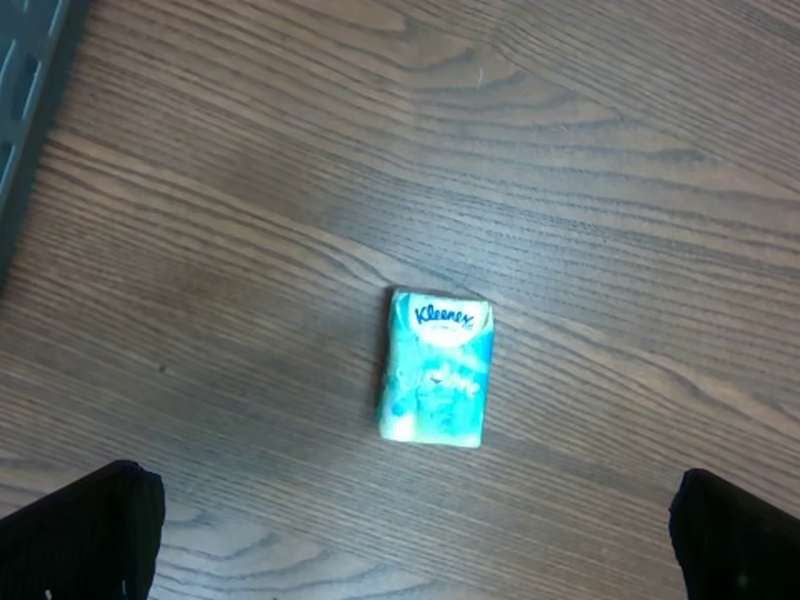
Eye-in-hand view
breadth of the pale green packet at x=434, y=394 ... 1.9 inches
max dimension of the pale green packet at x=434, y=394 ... 2.9 inches
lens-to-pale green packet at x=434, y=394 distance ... 10.6 inches
